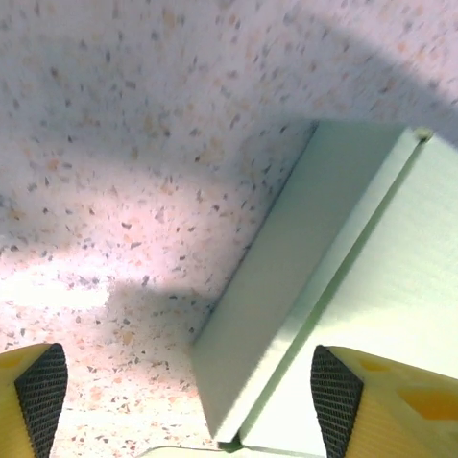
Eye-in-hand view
To point right at the box at pixel <423, 247>, I need to shift 0.066 m right and 0.021 m up.
The range from the camera to the box at pixel <423, 247> is 0.104 m.
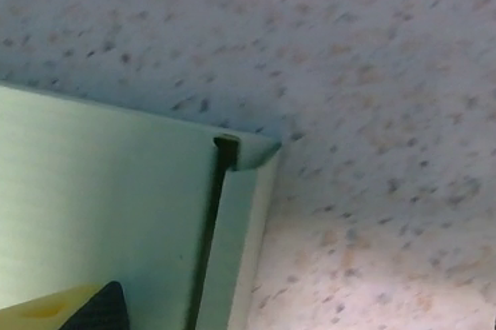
To point right at the box at pixel <23, 191>, I need to shift 0.065 m left and 0.006 m up.
The range from the camera to the box at pixel <23, 191> is 0.116 m.
